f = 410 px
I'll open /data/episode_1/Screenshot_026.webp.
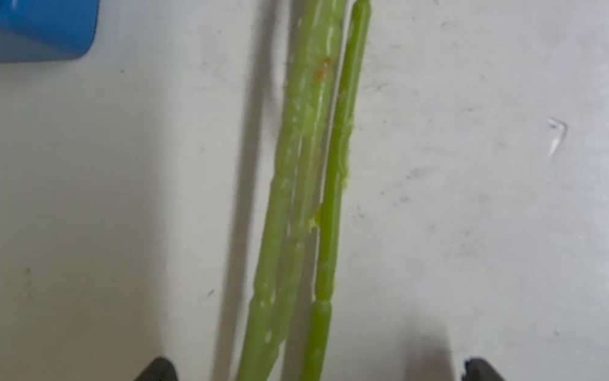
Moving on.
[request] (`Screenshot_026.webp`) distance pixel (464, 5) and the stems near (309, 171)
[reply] 5.5 cm
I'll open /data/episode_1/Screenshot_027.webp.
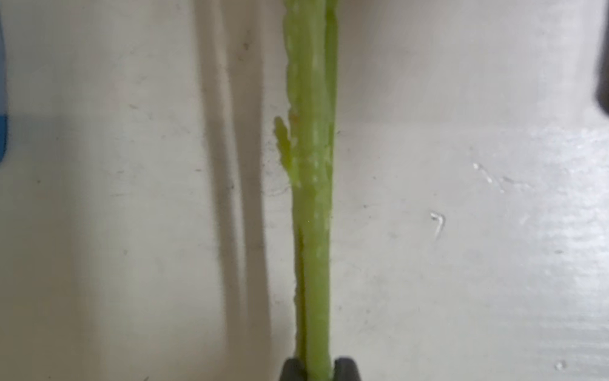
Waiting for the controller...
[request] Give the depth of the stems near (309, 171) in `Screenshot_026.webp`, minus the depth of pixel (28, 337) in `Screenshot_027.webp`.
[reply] -2.9 cm
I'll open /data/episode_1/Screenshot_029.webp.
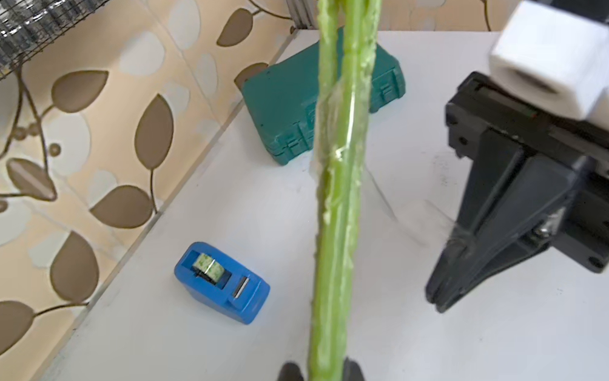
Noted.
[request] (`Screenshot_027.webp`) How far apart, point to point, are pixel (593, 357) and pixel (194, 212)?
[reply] 12.1 cm
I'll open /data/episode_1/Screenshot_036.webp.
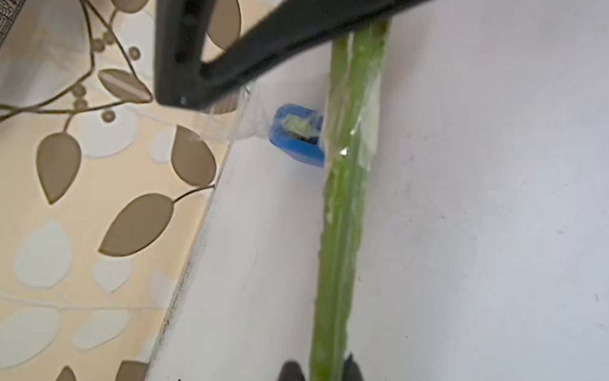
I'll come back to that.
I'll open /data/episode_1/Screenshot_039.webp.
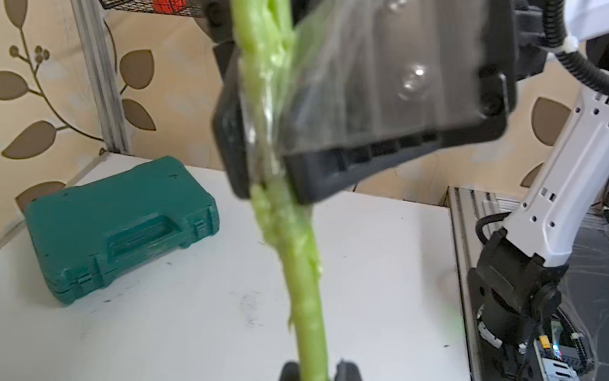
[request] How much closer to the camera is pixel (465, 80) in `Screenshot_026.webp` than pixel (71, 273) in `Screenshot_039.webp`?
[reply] 46.2 cm
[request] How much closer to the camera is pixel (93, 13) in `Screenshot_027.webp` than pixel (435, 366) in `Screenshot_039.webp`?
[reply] 40.3 cm
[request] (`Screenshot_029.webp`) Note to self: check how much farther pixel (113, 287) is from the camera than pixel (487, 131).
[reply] 42.5 cm
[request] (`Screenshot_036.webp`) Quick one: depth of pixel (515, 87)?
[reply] 36.9 cm
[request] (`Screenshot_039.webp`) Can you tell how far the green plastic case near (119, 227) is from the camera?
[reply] 61.1 cm
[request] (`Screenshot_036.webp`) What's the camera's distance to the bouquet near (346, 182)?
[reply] 8.8 cm
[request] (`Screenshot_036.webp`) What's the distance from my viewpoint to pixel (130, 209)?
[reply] 60.4 cm
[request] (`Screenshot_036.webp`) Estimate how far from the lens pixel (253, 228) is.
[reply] 57.0 cm
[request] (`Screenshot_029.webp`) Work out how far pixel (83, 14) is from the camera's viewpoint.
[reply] 40.3 cm
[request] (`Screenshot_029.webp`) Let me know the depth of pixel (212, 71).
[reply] 74.3 cm
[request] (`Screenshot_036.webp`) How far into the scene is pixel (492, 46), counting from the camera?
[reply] 39.6 cm
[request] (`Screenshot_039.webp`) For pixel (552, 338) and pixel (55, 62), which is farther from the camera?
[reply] pixel (55, 62)
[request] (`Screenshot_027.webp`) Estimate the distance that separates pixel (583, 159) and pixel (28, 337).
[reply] 17.1 cm
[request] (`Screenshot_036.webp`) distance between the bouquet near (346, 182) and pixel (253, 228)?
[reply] 49.1 cm
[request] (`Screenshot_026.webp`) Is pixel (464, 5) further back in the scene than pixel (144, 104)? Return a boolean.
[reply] false
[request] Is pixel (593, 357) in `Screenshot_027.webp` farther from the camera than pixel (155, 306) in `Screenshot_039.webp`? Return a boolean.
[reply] false
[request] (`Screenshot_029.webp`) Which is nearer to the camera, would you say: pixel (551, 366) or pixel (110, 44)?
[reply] pixel (551, 366)
